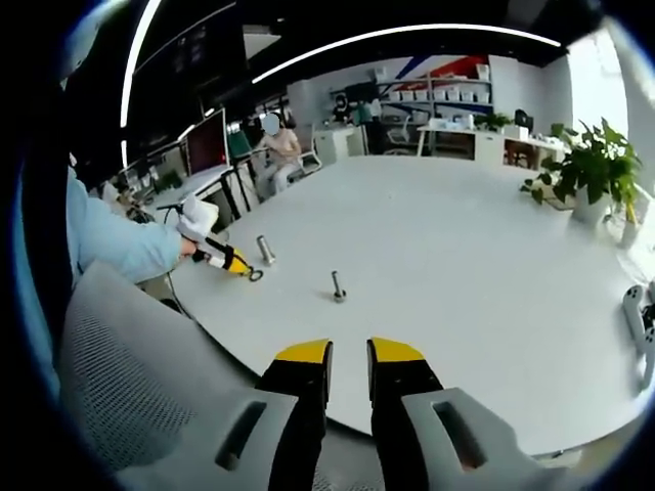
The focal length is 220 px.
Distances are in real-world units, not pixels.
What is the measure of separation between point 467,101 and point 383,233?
5.191m

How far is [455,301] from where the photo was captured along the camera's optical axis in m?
0.293

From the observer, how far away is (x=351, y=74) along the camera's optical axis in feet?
15.167

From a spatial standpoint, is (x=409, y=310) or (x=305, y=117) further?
(x=305, y=117)

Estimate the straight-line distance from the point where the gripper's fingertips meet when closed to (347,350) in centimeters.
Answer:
16.3

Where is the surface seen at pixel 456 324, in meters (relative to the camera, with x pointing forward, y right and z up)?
(0.260, 0.163, -0.115)

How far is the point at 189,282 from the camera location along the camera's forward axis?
451 millimetres

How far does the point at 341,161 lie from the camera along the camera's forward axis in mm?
1194

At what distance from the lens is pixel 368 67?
4301mm

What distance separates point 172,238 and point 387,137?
4495 mm

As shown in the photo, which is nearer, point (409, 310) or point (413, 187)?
point (409, 310)

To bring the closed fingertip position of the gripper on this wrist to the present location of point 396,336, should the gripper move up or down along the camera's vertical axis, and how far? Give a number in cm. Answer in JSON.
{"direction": "down", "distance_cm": 7.1}

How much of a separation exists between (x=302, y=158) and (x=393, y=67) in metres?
4.293

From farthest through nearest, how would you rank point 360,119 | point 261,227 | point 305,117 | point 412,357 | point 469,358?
point 305,117 → point 360,119 → point 261,227 → point 469,358 → point 412,357

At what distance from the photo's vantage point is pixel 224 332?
31.3 cm

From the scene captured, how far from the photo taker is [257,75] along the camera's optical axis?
3.971 metres

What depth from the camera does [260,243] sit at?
43.0 centimetres

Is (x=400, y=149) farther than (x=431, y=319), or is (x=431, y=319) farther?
(x=400, y=149)

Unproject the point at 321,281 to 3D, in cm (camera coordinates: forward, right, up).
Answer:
(38.9, -3.6, -6.9)

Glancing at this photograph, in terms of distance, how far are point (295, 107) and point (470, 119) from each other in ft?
16.255

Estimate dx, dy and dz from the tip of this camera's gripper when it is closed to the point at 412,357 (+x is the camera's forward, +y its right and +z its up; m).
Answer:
(-0.043, 0.021, 0.003)

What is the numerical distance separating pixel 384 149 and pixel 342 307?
4.371m

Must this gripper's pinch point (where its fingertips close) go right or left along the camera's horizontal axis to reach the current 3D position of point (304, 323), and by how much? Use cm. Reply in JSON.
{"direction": "left", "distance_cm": 6.9}

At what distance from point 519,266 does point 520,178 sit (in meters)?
0.655

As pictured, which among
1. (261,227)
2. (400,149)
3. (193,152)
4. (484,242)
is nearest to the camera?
(484,242)

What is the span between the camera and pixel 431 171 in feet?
2.698

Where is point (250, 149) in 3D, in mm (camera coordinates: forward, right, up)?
(1854, -904, 930)
